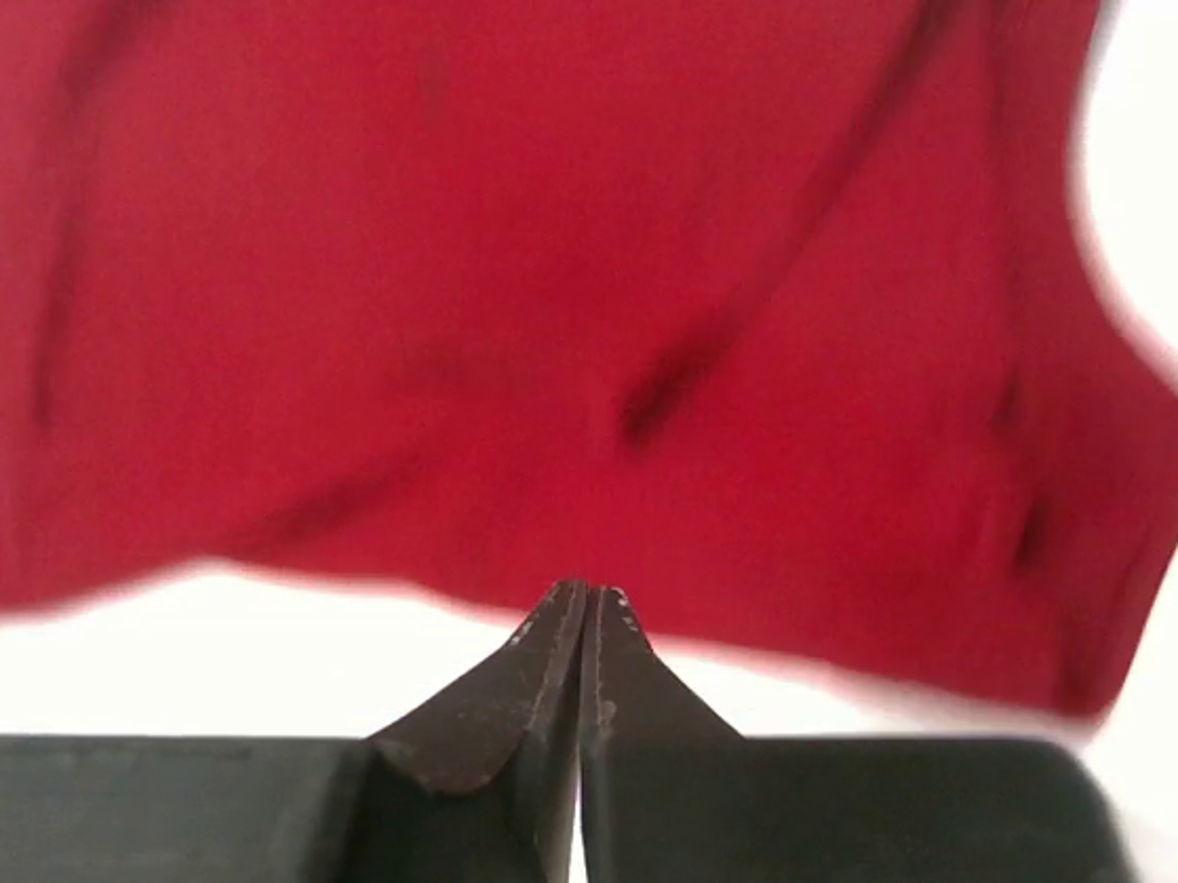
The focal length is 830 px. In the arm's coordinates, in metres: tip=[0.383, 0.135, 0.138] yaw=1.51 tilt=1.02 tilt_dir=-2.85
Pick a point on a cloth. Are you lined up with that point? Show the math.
Cloth: pixel (692, 304)
Spot straight below the gripper: (787, 589)
Error right in the picture ≈ -0.031 m
Error up in the picture ≈ 0.091 m
Picture right, in the arm's axes = (cos(yaw), sin(yaw)) = (cos(1.51), sin(1.51)) = (0.061, 0.998)
Picture up, in the arm's axes = (-sin(yaw), cos(yaw)) = (-0.998, 0.061)
Move = error right × picture right + error up × picture up = -0.031 × (0.061, 0.998) + 0.091 × (-0.998, 0.061) = (-0.093, -0.025) m
Target = tip + move = (0.383, 0.135) + (-0.093, -0.025) = (0.290, 0.110) m
Distance to move = √((-0.093)² + (-0.025)²) = 0.096 m
Lined up (within 0.02 m)? 0.096 ≥ 0.02, so no
